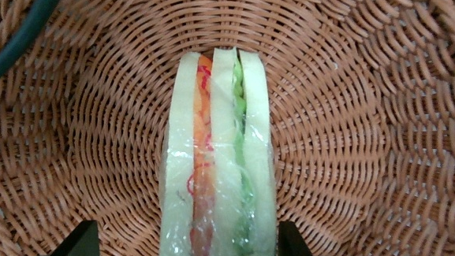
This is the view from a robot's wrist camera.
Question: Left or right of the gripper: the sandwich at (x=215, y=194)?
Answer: right

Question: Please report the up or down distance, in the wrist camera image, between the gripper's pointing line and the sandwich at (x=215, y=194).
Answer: 30 mm up

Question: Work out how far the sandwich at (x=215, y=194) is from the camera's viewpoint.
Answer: 129 mm

